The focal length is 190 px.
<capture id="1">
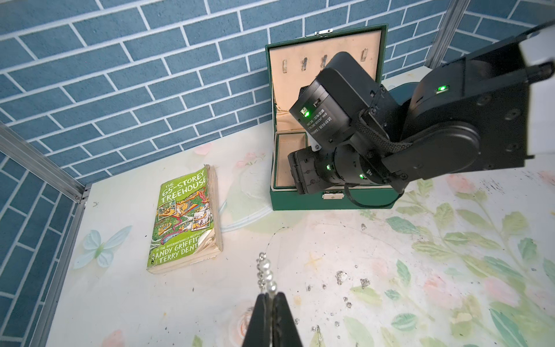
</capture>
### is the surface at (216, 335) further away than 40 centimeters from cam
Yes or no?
no

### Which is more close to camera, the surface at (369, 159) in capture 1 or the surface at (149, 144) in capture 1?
surface at (369, 159) in capture 1

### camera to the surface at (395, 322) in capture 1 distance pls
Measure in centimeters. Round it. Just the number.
28

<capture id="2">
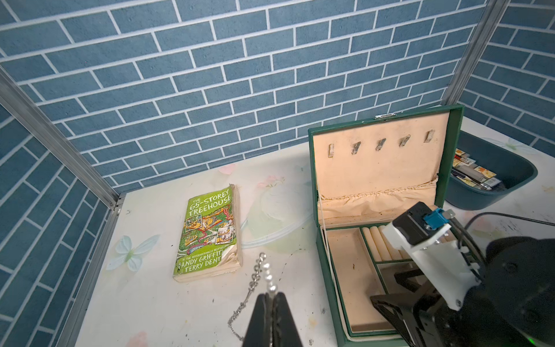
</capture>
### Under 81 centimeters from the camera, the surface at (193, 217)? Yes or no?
yes

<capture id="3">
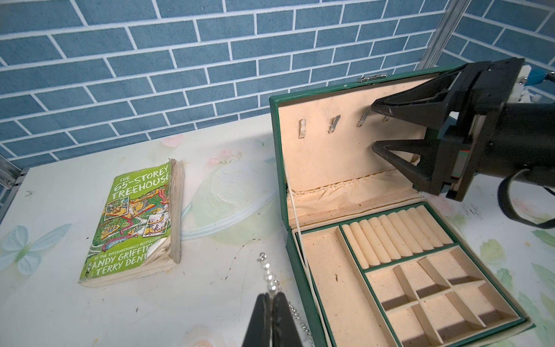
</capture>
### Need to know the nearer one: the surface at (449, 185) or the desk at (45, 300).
surface at (449, 185)

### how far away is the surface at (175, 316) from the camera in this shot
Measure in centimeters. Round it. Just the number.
27

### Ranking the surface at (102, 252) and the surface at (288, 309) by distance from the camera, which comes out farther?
surface at (102, 252)

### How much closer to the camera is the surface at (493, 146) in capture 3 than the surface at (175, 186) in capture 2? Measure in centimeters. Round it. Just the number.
45

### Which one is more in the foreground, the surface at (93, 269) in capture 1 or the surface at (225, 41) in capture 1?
surface at (93, 269) in capture 1

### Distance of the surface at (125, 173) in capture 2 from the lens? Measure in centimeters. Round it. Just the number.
59

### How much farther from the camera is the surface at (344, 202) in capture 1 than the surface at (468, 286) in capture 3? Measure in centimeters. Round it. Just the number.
13

